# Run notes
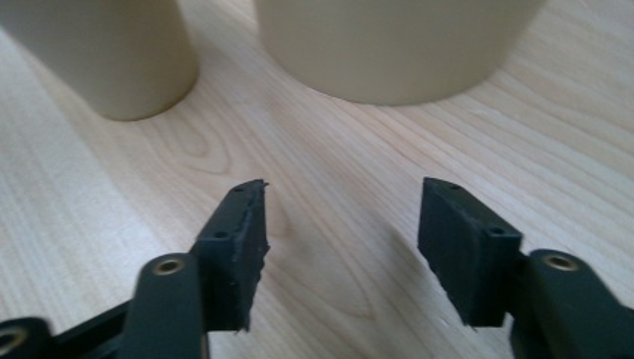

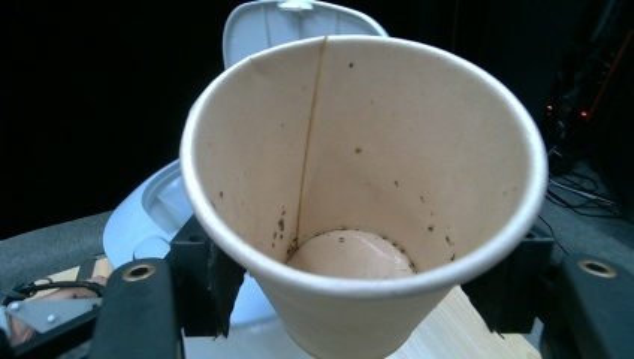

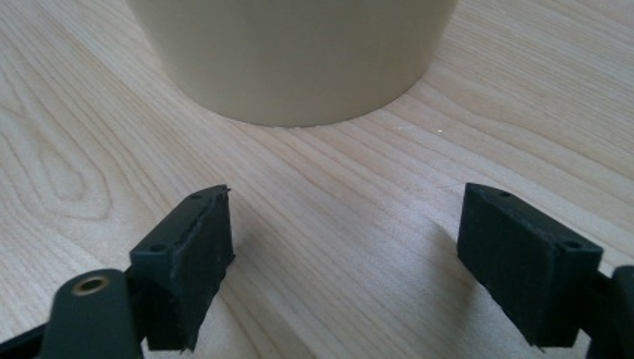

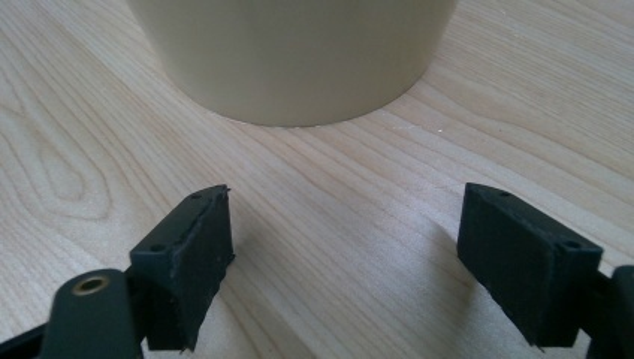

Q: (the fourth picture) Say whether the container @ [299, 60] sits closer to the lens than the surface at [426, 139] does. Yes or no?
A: yes
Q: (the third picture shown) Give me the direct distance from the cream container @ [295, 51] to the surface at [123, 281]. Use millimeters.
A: 74 mm
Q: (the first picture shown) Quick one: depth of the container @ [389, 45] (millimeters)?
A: 115 mm
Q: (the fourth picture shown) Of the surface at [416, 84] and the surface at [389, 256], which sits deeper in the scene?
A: the surface at [416, 84]
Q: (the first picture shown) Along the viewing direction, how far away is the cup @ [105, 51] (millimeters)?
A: 114 mm
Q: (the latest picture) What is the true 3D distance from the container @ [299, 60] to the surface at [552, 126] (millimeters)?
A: 103 mm
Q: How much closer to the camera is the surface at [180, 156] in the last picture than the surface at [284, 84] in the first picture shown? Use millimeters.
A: 30 mm
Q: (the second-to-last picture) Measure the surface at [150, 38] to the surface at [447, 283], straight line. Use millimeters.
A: 133 mm
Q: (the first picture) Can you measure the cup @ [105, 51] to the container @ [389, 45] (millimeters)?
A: 100 mm
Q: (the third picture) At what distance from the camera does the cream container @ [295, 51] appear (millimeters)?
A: 97 mm
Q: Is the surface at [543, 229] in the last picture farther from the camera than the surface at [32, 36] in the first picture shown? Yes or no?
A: no
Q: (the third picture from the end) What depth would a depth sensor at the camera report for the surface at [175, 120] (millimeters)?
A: 1349 mm
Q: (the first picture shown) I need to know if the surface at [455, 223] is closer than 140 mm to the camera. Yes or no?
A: yes
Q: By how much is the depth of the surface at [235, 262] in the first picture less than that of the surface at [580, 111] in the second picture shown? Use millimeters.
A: 1601 mm
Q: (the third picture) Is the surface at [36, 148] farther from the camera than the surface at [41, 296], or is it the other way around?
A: the surface at [36, 148]
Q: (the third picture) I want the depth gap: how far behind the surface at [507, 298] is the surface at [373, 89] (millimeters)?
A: 47 mm
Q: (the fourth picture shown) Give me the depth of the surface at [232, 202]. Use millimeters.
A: 112 mm
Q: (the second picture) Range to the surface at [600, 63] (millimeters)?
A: 1552 mm
